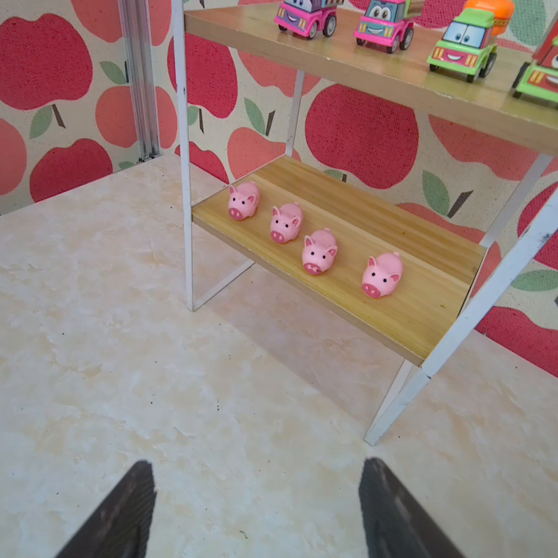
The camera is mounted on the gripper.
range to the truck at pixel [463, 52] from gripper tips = 23.8 cm
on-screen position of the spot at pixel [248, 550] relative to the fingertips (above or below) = below
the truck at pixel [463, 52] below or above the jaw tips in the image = above
